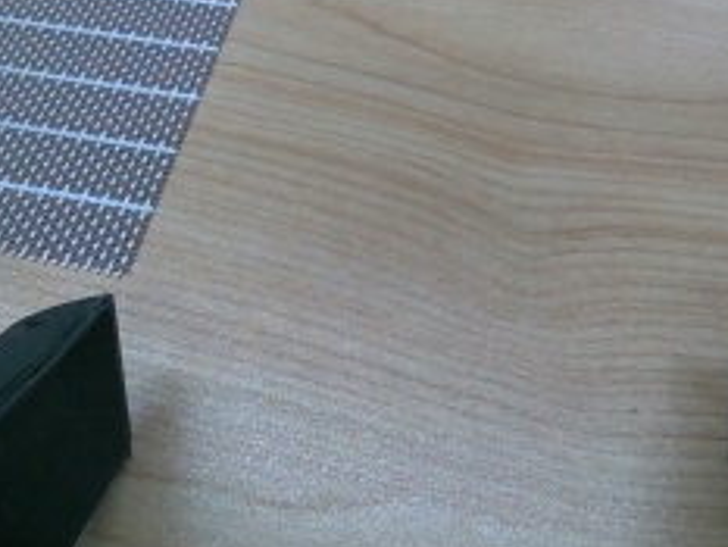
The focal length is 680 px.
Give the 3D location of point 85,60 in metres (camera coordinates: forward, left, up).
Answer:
(0.134, 0.054, 0.042)

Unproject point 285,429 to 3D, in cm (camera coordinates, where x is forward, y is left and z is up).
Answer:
(10.0, 1.1, -2.3)

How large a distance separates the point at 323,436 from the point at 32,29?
0.337 feet

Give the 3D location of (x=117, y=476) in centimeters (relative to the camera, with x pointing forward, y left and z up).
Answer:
(9.6, 3.5, -2.9)

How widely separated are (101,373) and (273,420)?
2.9cm

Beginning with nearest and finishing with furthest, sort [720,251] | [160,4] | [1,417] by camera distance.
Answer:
[1,417]
[720,251]
[160,4]

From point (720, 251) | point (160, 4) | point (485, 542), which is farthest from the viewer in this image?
point (160, 4)

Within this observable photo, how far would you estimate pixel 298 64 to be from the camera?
13.3cm

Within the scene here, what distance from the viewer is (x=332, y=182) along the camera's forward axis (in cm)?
12.0

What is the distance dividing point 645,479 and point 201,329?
7.0cm

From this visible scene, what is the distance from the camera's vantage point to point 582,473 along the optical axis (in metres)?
0.096

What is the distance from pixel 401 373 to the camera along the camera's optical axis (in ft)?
0.340

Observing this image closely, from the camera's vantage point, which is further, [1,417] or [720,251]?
[720,251]

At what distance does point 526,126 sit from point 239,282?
6.0 cm

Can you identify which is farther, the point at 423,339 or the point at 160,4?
the point at 160,4

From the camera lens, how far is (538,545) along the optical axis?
0.301ft

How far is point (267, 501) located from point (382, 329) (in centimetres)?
3.1

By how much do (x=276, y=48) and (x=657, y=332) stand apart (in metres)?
0.088

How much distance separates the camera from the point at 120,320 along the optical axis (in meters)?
0.109

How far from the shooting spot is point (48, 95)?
0.426 ft

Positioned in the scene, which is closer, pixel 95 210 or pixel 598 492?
pixel 598 492

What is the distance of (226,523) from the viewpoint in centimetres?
9.4

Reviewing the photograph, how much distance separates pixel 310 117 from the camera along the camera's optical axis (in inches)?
4.99
